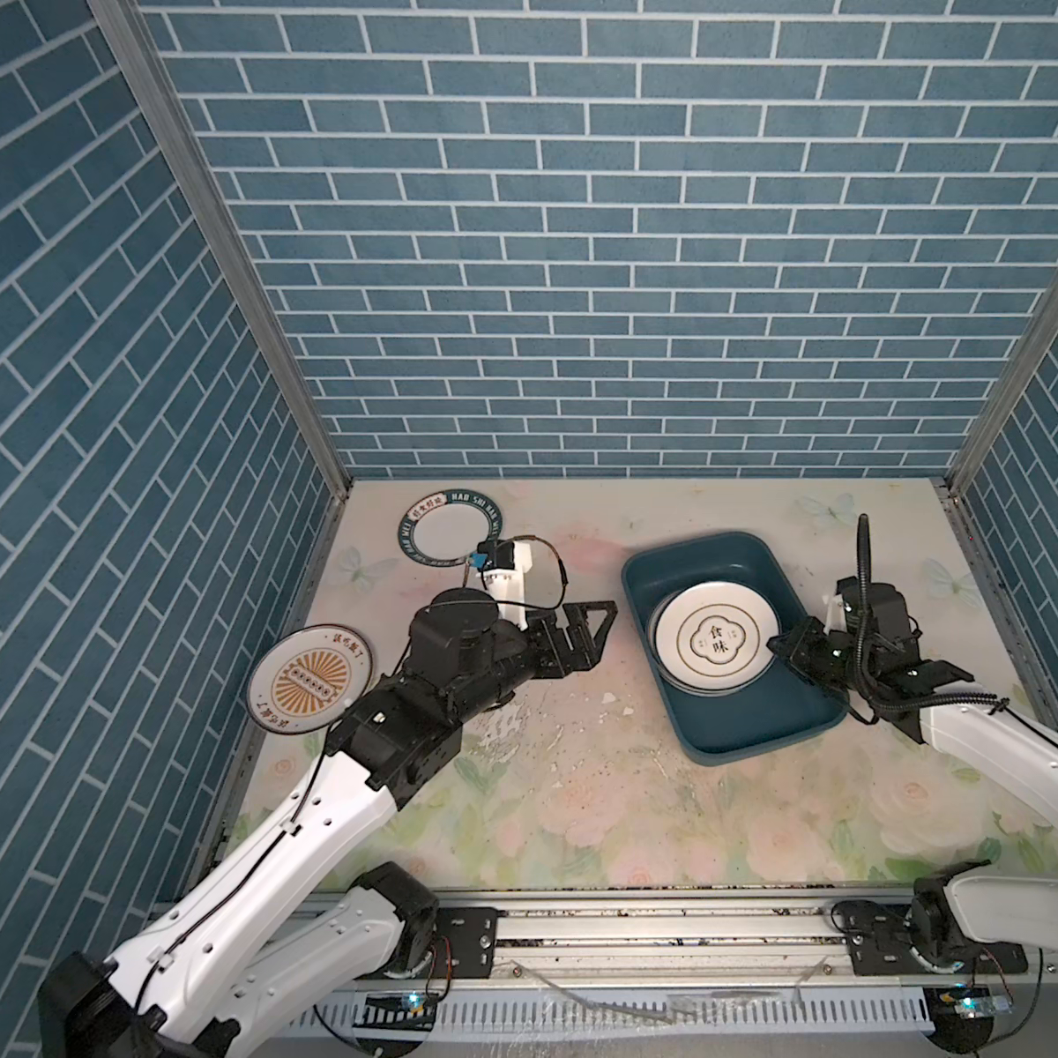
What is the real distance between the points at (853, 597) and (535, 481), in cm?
74.7
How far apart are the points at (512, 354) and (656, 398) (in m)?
0.258
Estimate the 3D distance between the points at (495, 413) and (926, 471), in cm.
84.0
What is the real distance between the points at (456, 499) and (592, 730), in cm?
52.6
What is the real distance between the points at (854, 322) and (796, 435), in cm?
23.7
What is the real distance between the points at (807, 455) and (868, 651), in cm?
64.0
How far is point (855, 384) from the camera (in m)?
1.117
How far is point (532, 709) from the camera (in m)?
0.947
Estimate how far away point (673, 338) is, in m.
1.052
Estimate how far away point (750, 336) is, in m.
1.060
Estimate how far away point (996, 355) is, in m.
1.082
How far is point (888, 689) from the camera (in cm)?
65.9
